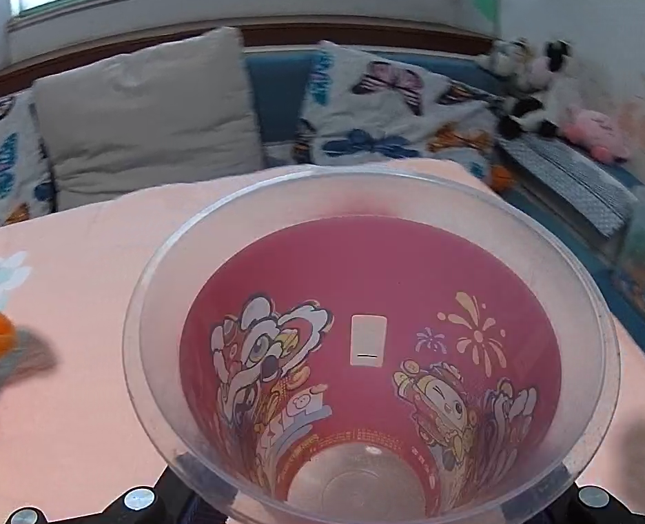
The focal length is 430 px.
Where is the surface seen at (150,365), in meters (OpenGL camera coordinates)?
(-0.033, -0.019, -0.075)

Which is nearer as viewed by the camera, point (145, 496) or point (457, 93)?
point (145, 496)

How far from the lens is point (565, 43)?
102.3cm

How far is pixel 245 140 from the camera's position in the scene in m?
1.093

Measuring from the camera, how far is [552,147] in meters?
1.104

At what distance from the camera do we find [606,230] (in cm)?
88.4

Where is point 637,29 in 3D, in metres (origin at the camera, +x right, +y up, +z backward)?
(0.888, 0.726, -0.850)

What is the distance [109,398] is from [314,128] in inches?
39.33

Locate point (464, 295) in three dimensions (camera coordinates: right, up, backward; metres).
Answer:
(0.037, -0.008, -0.107)

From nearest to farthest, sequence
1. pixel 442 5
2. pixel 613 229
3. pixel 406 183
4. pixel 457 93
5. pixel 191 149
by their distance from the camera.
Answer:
pixel 406 183
pixel 613 229
pixel 191 149
pixel 457 93
pixel 442 5

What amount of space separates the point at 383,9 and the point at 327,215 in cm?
199.6

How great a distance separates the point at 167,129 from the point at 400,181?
103.7cm

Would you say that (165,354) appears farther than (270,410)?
No

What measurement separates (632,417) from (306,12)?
189.0cm

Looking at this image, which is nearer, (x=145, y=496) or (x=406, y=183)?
(x=145, y=496)

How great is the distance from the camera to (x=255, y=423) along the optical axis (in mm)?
118

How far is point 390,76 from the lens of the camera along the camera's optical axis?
110.8 cm

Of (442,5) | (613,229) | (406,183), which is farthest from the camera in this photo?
(442,5)

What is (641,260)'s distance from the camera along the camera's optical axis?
2.473 ft

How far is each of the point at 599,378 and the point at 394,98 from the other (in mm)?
1162

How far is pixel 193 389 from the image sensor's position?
0.084 metres

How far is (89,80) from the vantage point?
0.920 m

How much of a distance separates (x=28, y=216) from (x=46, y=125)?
9.74 inches
